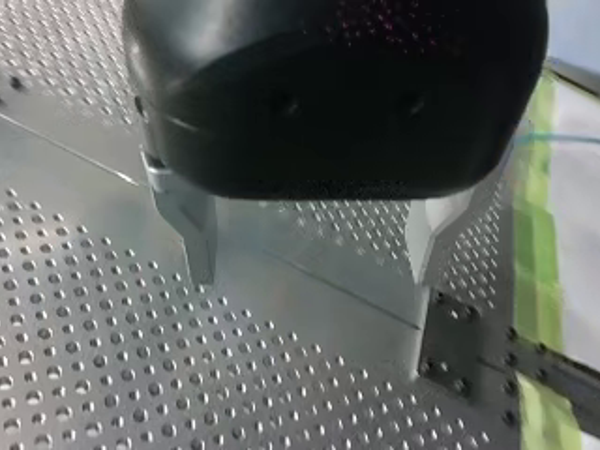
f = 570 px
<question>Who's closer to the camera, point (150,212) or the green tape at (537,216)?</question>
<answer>Point (150,212).</answer>
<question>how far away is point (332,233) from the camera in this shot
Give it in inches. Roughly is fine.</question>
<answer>21 inches.</answer>
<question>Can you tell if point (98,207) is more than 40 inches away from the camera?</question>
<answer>No.</answer>
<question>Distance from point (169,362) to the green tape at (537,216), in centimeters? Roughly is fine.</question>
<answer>48 centimeters.</answer>
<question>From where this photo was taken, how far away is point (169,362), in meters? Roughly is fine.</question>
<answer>0.38 meters.</answer>
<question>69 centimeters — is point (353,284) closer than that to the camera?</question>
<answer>Yes.</answer>
